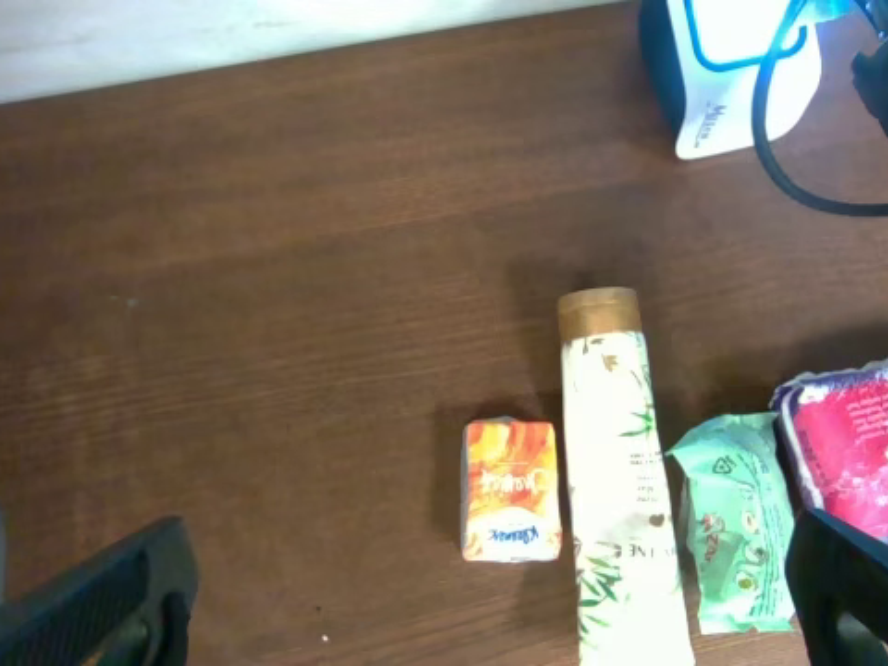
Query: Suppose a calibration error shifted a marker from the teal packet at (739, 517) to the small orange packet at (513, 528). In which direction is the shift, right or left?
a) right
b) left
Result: b) left
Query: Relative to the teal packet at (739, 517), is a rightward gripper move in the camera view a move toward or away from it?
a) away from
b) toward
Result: b) toward
